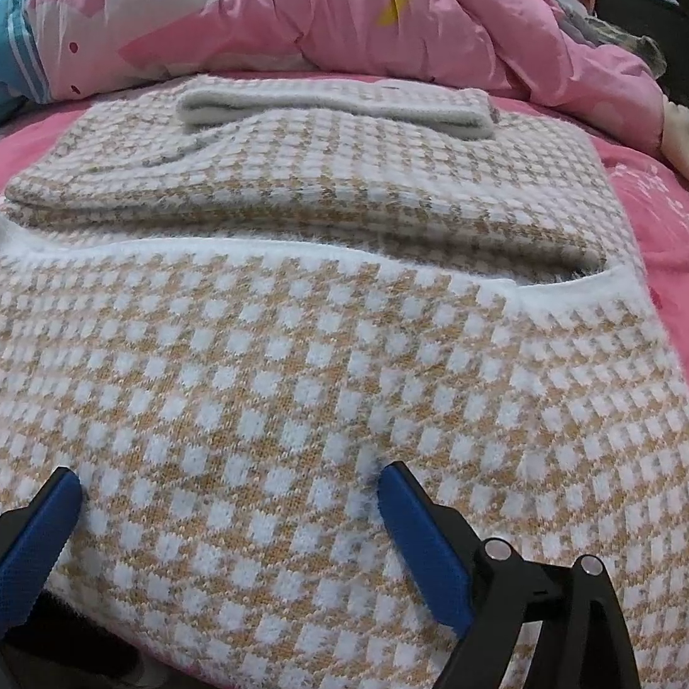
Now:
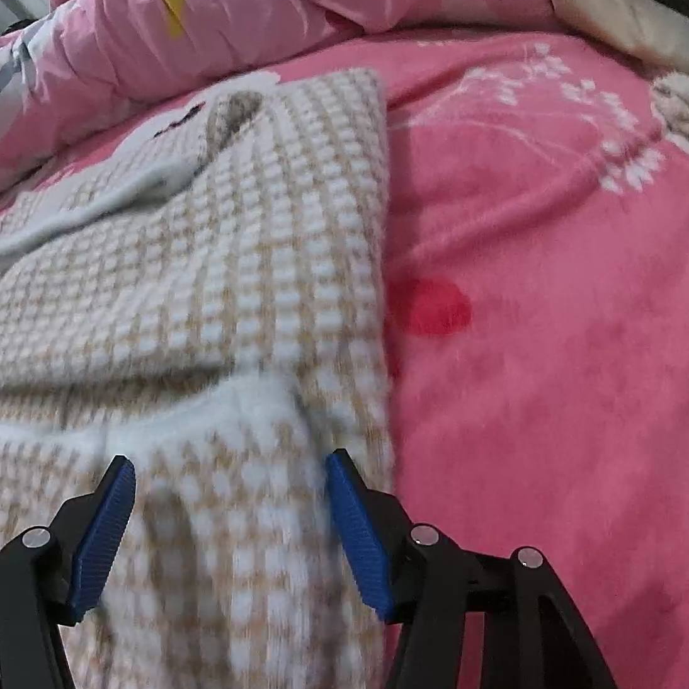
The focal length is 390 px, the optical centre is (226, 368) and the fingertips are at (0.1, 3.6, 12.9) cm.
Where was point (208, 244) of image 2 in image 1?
[532, 185]
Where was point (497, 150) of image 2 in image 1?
[648, 220]
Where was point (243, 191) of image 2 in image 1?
[547, 165]
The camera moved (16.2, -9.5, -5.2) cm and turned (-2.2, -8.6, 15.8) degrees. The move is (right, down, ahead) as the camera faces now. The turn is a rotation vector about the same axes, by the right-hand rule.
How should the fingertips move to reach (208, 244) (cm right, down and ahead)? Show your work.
Same point in image 1: (532, 185)
Lens distortion: too large to triangulate
Depth by eye ≈ 16.7 cm
Right of the camera ≈ -0.8 cm
Down from the camera ≈ -5.5 cm
Offset = (right, down, depth) - fingertips = (-0.8, -5.5, 16.7) - (0.1, 3.6, 12.9) = (-0.9, -9.1, 3.8) cm
Would closing now pinch that exact spot? no
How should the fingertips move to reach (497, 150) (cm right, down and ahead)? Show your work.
Same point in image 1: (648, 220)
Lens distortion: too large to triangulate
Depth by eye ≈ 14.2 cm
Right of the camera ≈ 14.2 cm
Down from the camera ≈ -11.4 cm
Offset = (right, down, depth) - fingertips = (14.2, -11.4, 14.2) - (0.1, 3.6, 12.9) = (14.1, -15.0, 1.3) cm
Would closing now pinch that exact spot? no
